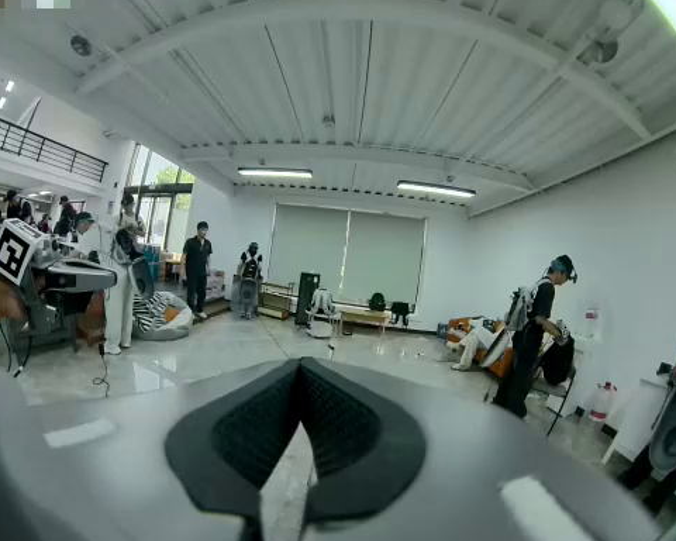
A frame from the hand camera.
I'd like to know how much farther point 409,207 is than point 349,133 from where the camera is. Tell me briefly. Point 409,207 is farther by 2.46 meters.
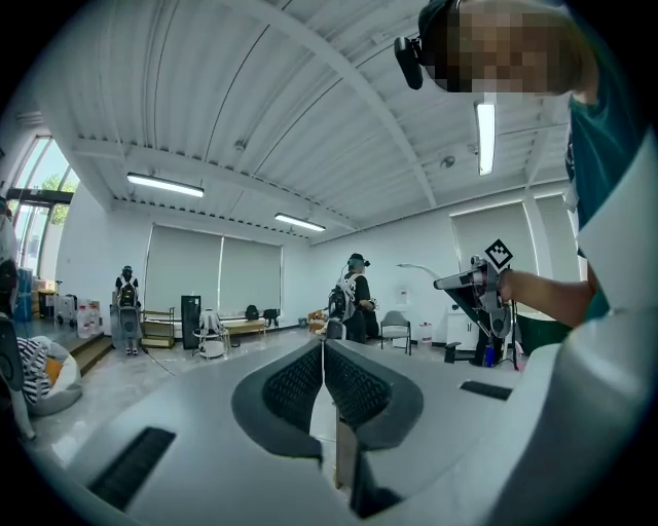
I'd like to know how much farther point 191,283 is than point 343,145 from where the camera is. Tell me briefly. Point 191,283 is farther by 1.35 meters.
